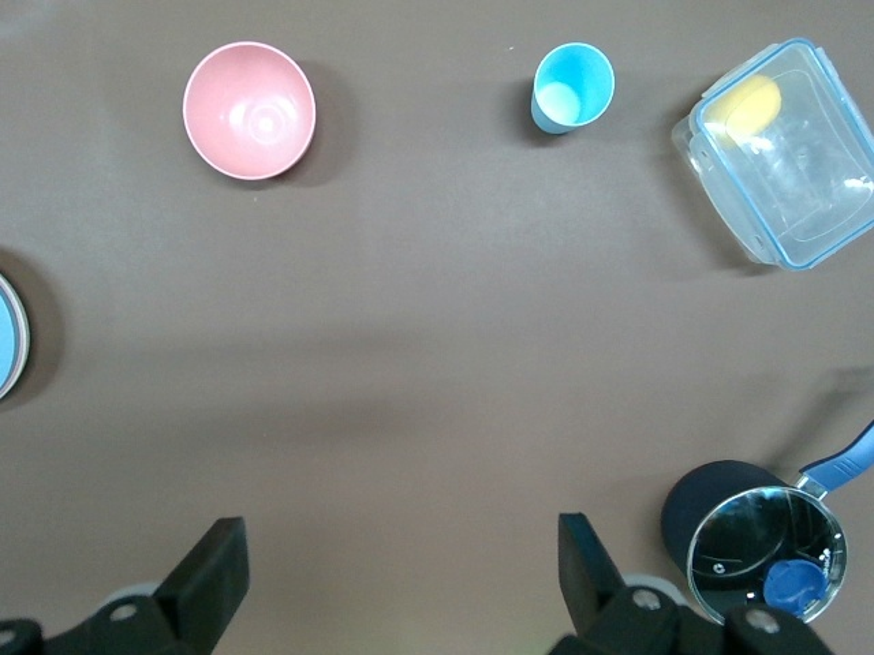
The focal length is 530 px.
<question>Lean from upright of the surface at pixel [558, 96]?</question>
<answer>roughly 84°</answer>
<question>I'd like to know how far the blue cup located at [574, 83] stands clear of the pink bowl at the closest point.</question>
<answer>roughly 224 mm</answer>
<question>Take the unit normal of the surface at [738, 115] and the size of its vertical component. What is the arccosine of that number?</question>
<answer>roughly 4°</answer>
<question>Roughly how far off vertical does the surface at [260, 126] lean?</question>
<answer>roughly 84°</answer>
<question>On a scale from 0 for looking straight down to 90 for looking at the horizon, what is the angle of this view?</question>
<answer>roughly 7°</answer>
